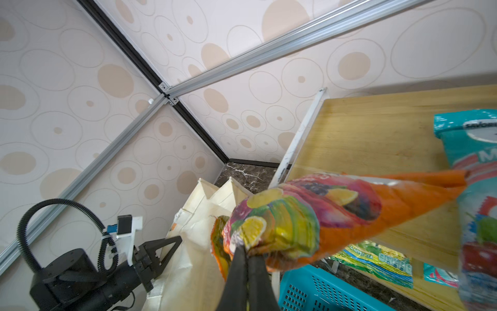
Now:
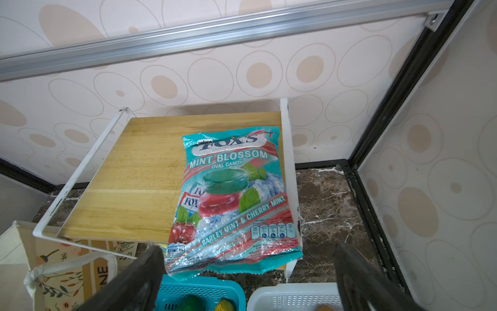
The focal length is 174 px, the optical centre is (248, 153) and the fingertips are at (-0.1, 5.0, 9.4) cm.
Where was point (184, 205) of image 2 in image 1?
[494, 216]
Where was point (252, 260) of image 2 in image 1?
out of view
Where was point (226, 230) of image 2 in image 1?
out of view
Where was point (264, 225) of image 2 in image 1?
out of view
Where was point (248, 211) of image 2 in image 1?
out of view
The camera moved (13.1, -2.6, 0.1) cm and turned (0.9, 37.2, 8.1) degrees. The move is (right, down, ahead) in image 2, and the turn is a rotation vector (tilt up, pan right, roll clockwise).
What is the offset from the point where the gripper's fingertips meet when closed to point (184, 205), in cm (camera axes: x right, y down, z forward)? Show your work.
In image 1: (494, 216)
Lens distortion: small
Corrected for the turn = (494, 216) rotated by (-0.9, -37.2, -8.1) degrees = (307, 178)
Shift in x = 307 - 184 = 123 px
Pixels from centre = 307 - 248 = 59 px
Depth = (focal length * move right - pixels from centre * move ahead) / shift = (174 * 13.1 - 59 * 0.1) / 123 = (2279.4 - 5.9) / 123 = 2273.5 / 123 = 18.5 cm
Right of the camera ~ -6.9 cm
Down from the camera ~ 5.1 cm
Offset = (right, down, depth) - fingertips = (-6.9, 5.1, 18.5) - (-0.1, 5.0, 9.4) = (-6.8, 0.1, 9.1) cm
Between the fingers? no
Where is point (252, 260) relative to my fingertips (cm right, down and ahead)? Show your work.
In image 1: out of view, so can't triangulate
Estimated depth ~ 15.9 cm
Right of the camera ~ 0.4 cm
Down from the camera ~ 9.2 cm
Offset = (right, down, depth) - fingertips = (0.4, 9.2, 15.9) - (-0.1, 5.0, 9.4) = (0.5, 4.2, 6.5) cm
Between the fingers? no
